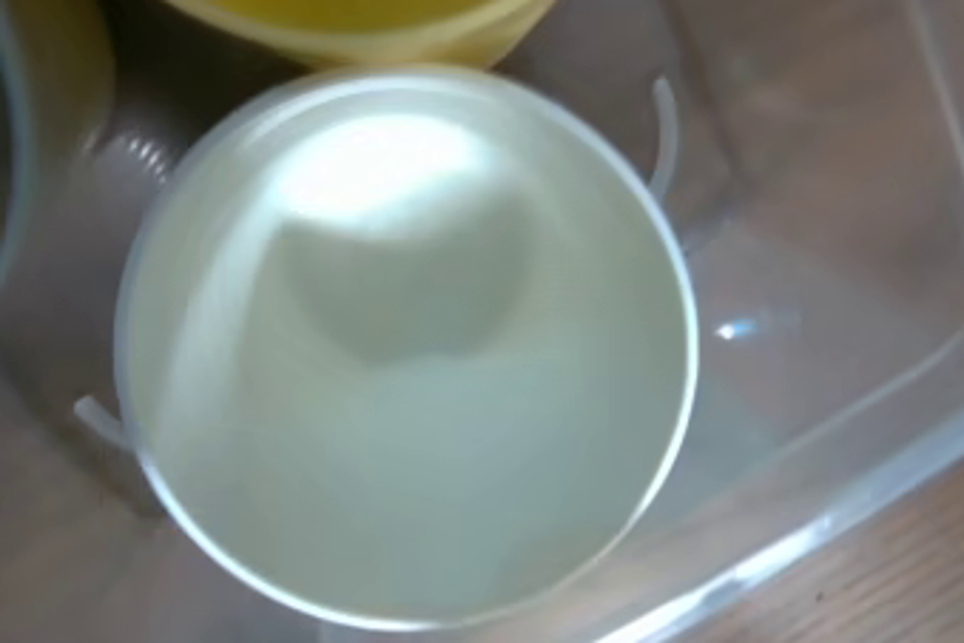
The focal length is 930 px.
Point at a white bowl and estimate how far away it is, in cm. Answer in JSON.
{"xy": [410, 311], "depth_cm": 13.0}
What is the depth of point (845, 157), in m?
0.21
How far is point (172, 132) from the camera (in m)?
0.18
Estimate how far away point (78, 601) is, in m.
0.21
